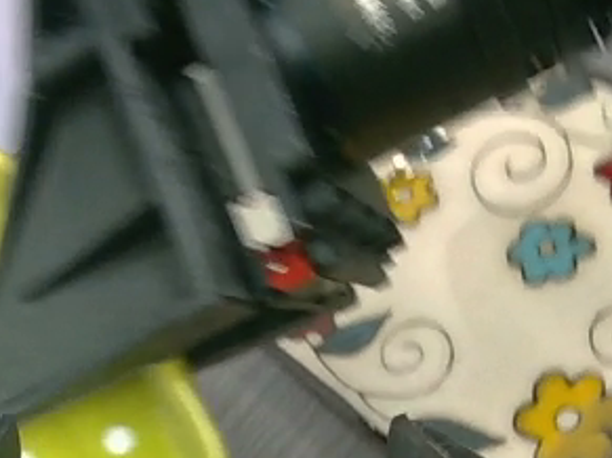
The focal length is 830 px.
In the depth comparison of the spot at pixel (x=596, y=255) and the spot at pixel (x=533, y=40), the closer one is the spot at pixel (x=533, y=40).
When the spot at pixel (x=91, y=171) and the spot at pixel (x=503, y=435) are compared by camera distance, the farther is the spot at pixel (x=503, y=435).
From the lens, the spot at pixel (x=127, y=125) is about 162 mm away.
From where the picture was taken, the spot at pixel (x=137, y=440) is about 177 mm away.
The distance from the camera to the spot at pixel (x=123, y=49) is 152 mm.
